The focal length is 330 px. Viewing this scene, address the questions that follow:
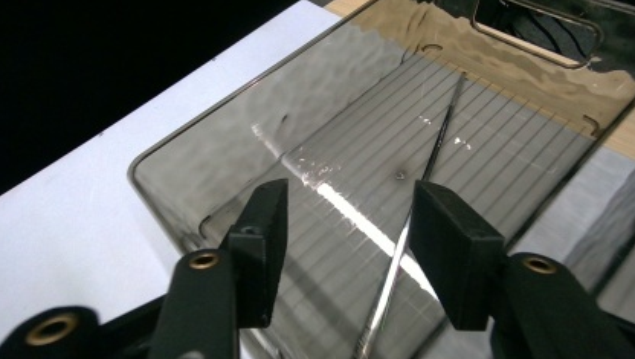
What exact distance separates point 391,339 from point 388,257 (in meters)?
0.05

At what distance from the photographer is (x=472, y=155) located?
0.23 meters

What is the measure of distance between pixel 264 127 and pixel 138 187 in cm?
8.9

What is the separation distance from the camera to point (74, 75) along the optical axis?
34.5cm

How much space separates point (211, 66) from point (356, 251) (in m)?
0.23

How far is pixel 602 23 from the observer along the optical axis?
0.639ft

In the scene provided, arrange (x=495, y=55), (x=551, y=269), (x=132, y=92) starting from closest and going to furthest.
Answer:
(x=551, y=269), (x=495, y=55), (x=132, y=92)

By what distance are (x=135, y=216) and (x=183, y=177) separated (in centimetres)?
7.7

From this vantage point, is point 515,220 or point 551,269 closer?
point 551,269

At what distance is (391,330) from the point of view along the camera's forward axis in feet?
0.60

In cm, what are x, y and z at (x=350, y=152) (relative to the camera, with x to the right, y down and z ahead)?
(2.4, -2.0, 24.6)

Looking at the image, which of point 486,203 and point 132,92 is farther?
point 132,92

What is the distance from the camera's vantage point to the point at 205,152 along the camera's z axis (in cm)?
19.8

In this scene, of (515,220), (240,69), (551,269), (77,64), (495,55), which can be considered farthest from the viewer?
(77,64)

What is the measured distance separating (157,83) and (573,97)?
0.41m

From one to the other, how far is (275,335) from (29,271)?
0.614 ft

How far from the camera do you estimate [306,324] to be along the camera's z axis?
0.620ft

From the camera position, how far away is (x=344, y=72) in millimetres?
245

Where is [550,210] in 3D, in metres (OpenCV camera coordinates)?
(0.145, 0.019, 0.206)

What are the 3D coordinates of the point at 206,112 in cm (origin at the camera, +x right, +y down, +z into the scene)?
(-6.2, -3.7, 18.5)

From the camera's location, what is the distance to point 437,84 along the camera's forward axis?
0.27 metres

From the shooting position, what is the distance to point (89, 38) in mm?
344
